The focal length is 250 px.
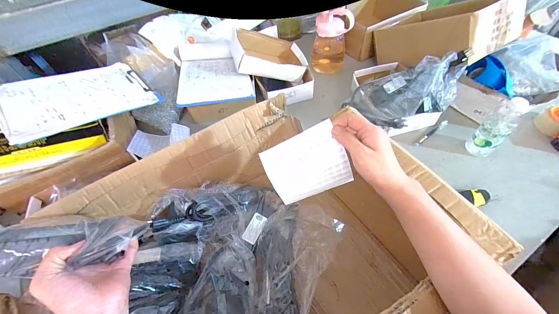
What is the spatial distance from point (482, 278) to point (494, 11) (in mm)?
680

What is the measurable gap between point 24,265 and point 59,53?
105.0 cm

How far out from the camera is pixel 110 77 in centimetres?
69.5

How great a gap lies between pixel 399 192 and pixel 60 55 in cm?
132.4

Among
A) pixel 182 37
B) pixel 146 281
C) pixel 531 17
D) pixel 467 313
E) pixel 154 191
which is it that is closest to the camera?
pixel 467 313

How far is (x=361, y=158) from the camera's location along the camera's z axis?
0.336 m

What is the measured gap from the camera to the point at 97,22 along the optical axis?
69.5 centimetres

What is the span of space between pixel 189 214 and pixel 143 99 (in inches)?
14.14

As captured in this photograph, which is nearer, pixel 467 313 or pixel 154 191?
pixel 467 313

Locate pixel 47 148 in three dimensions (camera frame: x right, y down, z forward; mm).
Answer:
(-551, -20, 584)

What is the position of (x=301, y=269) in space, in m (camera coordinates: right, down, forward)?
(0.037, 0.189, 0.410)

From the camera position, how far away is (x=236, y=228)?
50.6cm

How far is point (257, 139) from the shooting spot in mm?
578

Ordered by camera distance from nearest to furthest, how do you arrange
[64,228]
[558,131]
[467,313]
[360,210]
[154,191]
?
[467,313] < [64,228] < [154,191] < [360,210] < [558,131]

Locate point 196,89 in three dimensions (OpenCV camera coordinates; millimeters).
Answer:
(-241, -198, 715)

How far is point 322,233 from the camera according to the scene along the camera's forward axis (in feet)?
1.478

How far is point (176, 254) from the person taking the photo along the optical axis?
0.464 meters

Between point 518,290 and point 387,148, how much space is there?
0.209 m

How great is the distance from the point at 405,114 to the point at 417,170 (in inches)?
10.65

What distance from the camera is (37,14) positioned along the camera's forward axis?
23.86 inches

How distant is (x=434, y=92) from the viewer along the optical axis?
588 millimetres

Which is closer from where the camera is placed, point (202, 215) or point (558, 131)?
point (202, 215)
